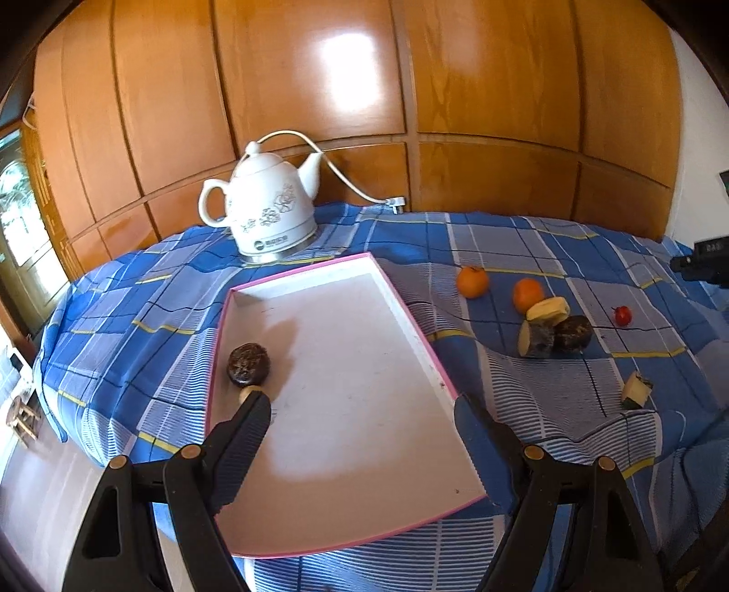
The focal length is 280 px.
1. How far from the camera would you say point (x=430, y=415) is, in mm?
204 mm
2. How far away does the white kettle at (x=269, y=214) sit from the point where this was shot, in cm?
39.4 cm
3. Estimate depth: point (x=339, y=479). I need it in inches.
6.8 in
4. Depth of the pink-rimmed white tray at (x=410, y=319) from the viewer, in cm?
24.9 cm
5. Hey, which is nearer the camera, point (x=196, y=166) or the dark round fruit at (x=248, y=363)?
the dark round fruit at (x=248, y=363)
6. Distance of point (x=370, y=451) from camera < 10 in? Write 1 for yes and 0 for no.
1
